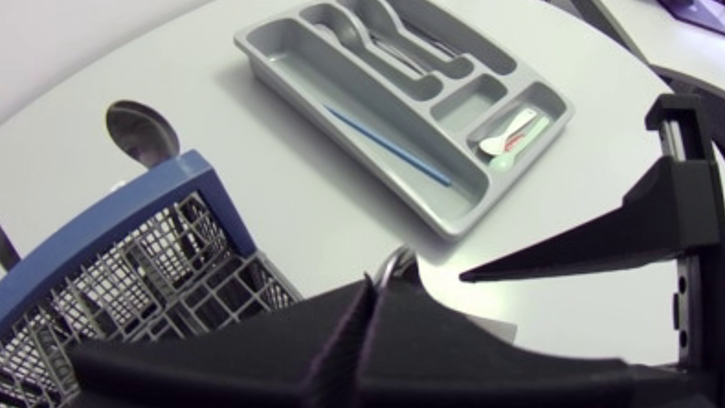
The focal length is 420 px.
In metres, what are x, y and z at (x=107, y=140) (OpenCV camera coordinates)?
(-0.311, -0.071, 0.432)

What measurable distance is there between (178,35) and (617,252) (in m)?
0.632

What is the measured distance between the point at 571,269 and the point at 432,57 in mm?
469

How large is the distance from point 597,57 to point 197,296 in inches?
28.51

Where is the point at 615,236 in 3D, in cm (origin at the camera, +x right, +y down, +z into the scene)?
(7.6, 1.1, 10.9)

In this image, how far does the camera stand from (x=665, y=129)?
0.125 metres

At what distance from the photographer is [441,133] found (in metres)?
0.419

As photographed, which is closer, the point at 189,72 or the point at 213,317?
the point at 213,317

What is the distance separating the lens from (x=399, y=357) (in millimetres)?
50

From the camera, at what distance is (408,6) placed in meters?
0.586

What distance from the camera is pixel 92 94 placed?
47.4 centimetres

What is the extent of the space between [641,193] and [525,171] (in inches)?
14.23

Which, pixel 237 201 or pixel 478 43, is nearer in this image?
pixel 237 201

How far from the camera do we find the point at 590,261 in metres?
0.112

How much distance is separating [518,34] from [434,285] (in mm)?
494

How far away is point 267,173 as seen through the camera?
1.396ft

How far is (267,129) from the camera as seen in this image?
46.0 cm

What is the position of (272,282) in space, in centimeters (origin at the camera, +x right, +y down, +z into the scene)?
(-5.2, 4.5, 23.3)

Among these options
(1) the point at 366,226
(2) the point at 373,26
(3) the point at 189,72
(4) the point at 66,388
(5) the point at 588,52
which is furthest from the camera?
(5) the point at 588,52

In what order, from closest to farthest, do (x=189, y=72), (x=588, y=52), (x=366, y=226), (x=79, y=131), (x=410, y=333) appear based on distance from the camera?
(x=410, y=333), (x=366, y=226), (x=79, y=131), (x=189, y=72), (x=588, y=52)

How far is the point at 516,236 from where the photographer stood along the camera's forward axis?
40.7cm

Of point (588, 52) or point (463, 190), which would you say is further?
point (588, 52)

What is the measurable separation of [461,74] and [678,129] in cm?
41.2
